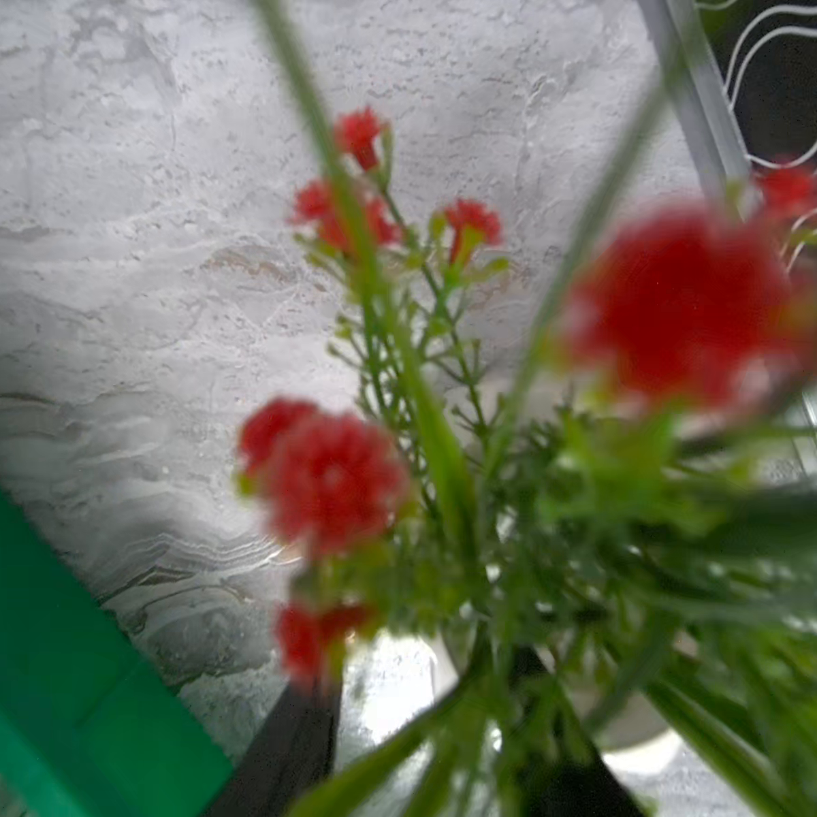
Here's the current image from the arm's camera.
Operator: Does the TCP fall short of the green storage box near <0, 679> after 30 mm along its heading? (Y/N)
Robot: N
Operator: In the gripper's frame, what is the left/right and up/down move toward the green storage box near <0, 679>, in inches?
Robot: 4.4 left, 1.0 down
